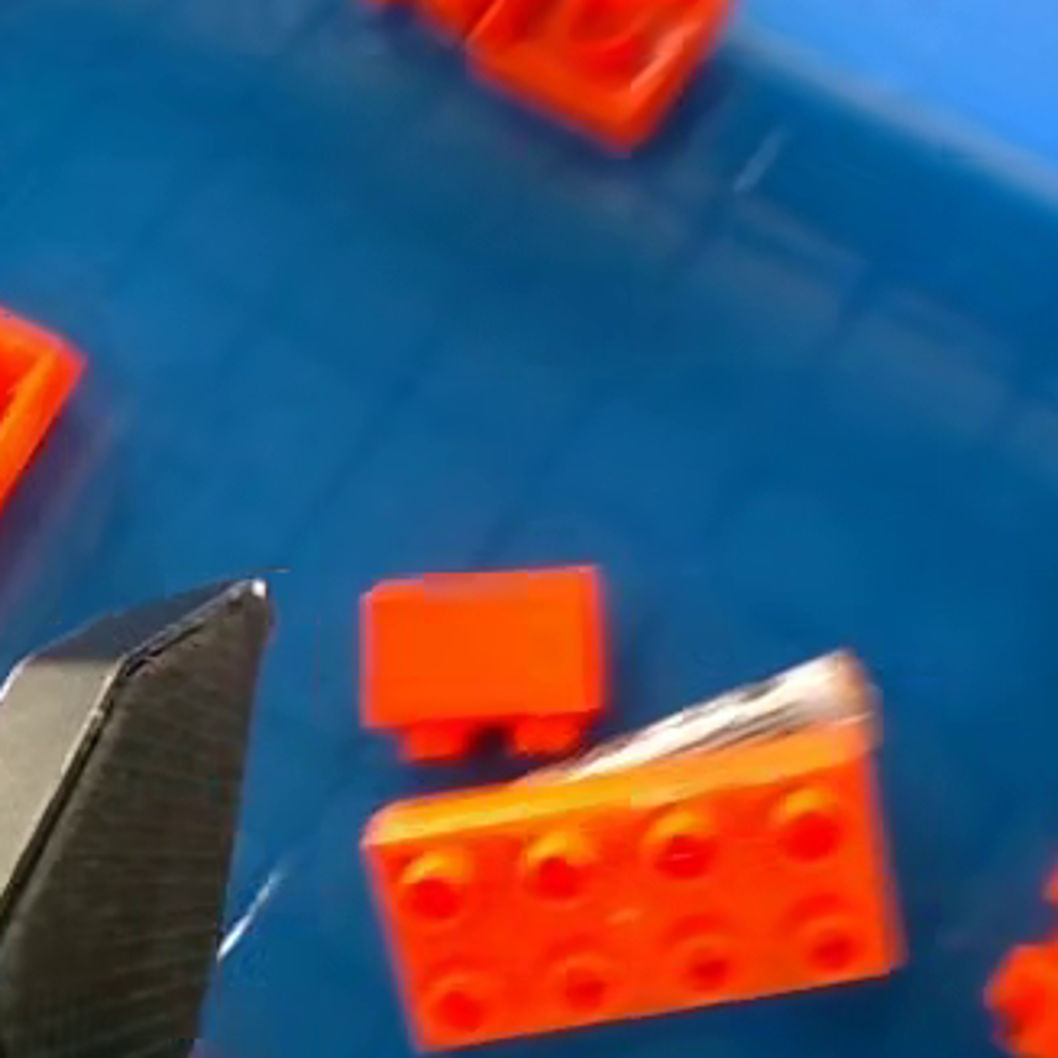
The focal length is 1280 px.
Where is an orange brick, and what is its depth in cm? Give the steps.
Location: (632, 875)
Edges: (387, 932), (885, 846)
Size in the image = √((885 − 387)² + (932 − 846)²) = 505 px
Real size ≈ 5.8 cm
Distance = focal length × real size / size in the image = 1280 × 5.8 / 505 = 14.7 cm
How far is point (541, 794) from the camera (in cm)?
15.1
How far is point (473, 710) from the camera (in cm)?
16.1
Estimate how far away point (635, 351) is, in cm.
18.2
